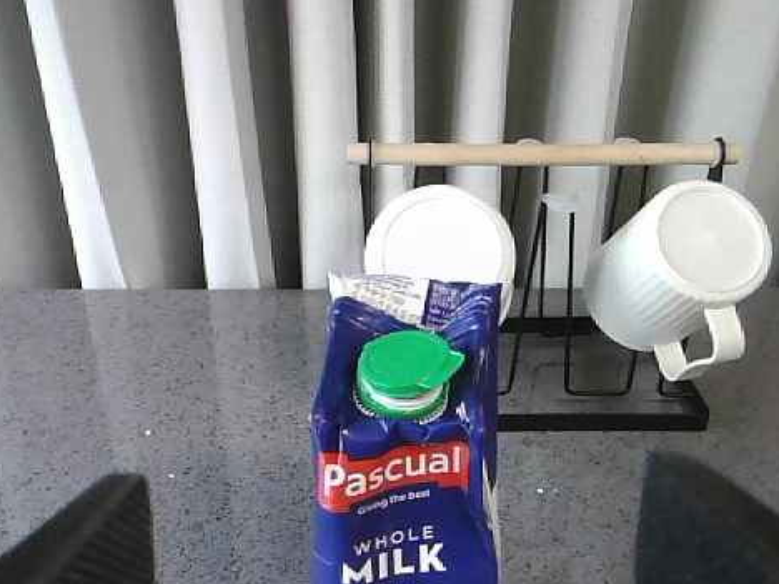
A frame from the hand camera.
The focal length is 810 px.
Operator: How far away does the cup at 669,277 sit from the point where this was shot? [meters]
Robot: 0.45 m.
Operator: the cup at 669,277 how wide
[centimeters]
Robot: 11 cm.
